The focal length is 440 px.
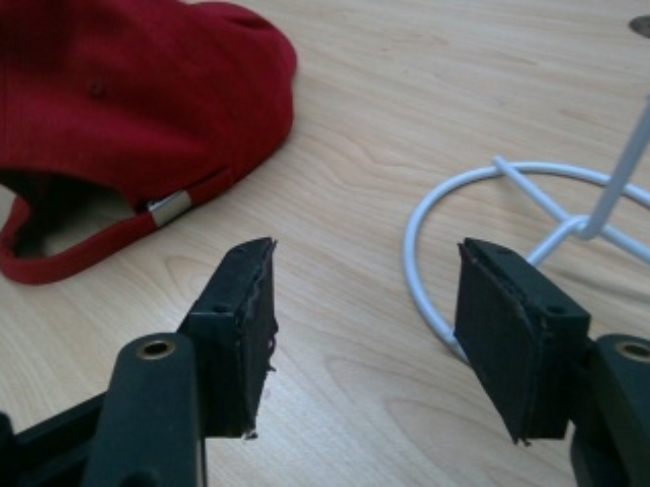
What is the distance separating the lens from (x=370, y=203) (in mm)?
233

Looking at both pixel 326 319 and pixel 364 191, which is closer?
pixel 326 319

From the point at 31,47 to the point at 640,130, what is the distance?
22.9cm

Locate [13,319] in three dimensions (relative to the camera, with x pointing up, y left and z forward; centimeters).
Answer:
(-3.5, 14.2, 20.1)

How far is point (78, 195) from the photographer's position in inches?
10.16

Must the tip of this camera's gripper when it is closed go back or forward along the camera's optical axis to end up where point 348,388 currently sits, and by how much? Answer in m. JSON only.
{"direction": "forward", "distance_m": 0.054}

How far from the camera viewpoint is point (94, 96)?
0.198 meters

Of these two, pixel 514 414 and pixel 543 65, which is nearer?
pixel 514 414

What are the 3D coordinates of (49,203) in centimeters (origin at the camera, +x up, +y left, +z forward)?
(2.3, 15.9, 25.6)

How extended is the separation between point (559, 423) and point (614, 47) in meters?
0.353

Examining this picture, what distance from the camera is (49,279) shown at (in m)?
0.213

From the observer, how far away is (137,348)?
0.224ft

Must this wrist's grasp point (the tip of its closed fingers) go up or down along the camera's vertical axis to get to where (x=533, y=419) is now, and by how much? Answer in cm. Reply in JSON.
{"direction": "down", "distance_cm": 2.4}

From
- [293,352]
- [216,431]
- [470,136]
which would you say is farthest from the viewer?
[470,136]

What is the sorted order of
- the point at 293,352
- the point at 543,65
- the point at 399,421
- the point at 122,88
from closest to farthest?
the point at 399,421
the point at 293,352
the point at 122,88
the point at 543,65

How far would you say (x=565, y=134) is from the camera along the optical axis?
25.8 centimetres

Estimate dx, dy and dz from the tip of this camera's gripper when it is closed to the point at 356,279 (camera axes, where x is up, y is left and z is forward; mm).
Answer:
(-10, -5, 88)

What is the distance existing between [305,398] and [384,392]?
0.097 feet

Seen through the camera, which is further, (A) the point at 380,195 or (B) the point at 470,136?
(B) the point at 470,136

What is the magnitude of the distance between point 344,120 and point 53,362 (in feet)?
0.683

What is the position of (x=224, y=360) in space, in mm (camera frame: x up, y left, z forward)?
(-19, 16, 73)

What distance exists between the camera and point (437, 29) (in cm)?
36.9

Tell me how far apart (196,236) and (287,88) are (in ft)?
0.351

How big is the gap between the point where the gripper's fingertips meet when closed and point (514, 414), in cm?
4.8

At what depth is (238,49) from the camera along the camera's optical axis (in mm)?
223

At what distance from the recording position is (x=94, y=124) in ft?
0.649

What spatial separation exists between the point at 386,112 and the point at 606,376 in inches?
9.83
